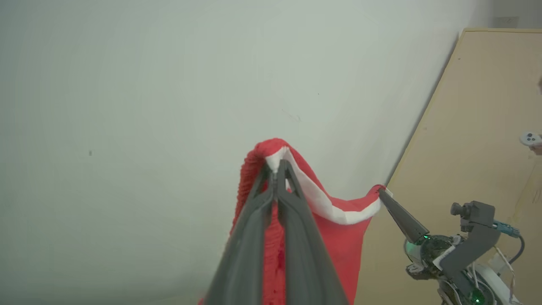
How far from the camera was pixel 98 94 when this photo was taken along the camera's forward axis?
0.357 metres

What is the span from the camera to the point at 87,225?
1.313 feet

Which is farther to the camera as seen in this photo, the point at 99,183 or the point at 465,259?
the point at 99,183

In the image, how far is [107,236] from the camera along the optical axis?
430 millimetres

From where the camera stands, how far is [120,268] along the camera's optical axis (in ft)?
1.524

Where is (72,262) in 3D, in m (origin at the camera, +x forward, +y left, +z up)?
(0.398, 0.405, -0.204)

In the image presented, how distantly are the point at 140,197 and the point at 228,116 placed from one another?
278 millimetres

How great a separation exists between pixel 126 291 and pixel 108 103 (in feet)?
1.462

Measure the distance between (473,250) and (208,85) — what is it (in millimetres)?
529

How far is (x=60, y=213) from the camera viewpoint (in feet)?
1.199

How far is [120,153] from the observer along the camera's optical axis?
0.406 metres

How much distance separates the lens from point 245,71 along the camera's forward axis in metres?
0.511

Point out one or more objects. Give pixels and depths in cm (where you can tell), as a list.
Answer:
- garment (339, 241)
- tan board (465, 126)
- pale wall (127, 105): 39.0 cm

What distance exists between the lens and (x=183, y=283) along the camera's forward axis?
0.593 metres

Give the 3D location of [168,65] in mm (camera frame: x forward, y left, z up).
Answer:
(410, 206, 197)

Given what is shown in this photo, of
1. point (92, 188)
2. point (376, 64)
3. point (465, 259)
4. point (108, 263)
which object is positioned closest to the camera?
point (465, 259)

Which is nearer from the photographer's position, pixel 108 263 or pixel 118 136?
pixel 118 136

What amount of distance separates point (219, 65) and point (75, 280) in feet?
1.843
